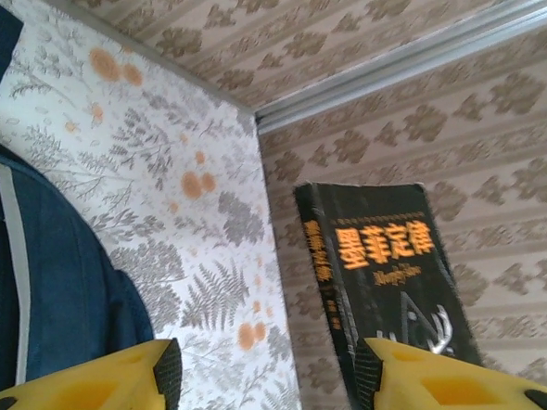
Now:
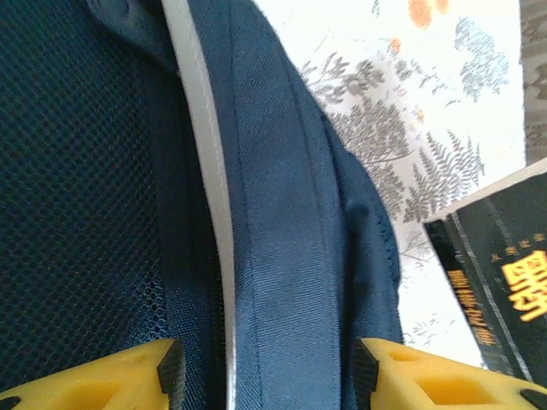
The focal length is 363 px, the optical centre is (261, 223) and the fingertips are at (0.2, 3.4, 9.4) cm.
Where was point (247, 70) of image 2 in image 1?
[46, 220]
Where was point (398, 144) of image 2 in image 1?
[175, 270]
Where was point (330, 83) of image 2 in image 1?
[122, 228]
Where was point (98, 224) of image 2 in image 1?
out of view
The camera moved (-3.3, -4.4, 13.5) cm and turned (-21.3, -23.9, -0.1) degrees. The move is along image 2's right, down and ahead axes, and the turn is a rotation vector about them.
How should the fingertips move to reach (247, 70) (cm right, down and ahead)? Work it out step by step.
Same point in image 1: (46, 220)
Lens distortion: too large to triangulate
Depth ≈ 11.8 cm
Right of the camera = (x - centre x) × depth / focal length = (247 - 261) × 11.8 / 363 = -0.5 cm
Down from the camera = (y - centre y) × depth / focal length = (70 - 223) × 11.8 / 363 = -5.0 cm
From the fingertips = (right, down, depth) - fingertips = (-0.5, -5.0, 11.8) - (0.2, 3.4, 9.4) = (-0.7, -8.4, 2.4) cm
Between the fingers? no
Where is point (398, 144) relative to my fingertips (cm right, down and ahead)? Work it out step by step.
Same point in image 1: (175, 270)
Lens distortion: small
Without the rotation = (175, 270) rotated by (21.3, 23.9, 0.1) degrees = (330, 131)
Parallax in x = 330 - 398 = -68 px
Pixels from centre = 330 - 261 = 69 px
Depth = (focal length × move right - pixels from centre × move ahead) / parallax = (363 × (-3.3) - 69 × 13.5) / (-68) = (-1197.9 - 931.5) / (-68) = -2129.4 / (-68) = 31.3 cm
Right of the camera = (x - centre x) × depth / focal length = (398 - 261) × 31.3 / 363 = 11.8 cm
Down from the camera = (y - centre y) × depth / focal length = (144 - 223) × 31.3 / 363 = -6.8 cm
From the fingertips = (right, down, depth) - fingertips = (11.8, -6.8, 31.3) - (0.2, 3.4, 9.4) = (11.6, -10.2, 21.9) cm
Between the fingers? no
